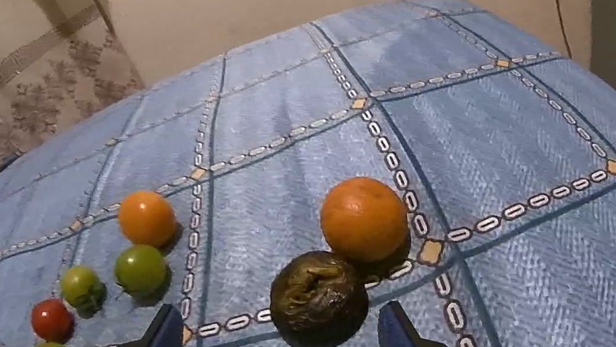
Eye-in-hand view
Q: Give your best guess for how wide the shrivelled dark fruit seen at (317, 295) is.
Options: 1.6 inches | 2.9 inches
A: 1.6 inches
Q: How far off is the orange seen at (363, 218) from the red fruit seen at (51, 321)?
Options: 4.1 inches | 7.7 inches
A: 7.7 inches
Q: The shrivelled dark fruit seen at (317, 295) to the green tomato seen at (139, 266), how far?
Options: 16.9 inches | 4.1 inches | 8.3 inches
A: 4.1 inches
Q: Does the orange seen at (363, 218) stretch wider than 1 inch?
Options: Yes | No
A: Yes
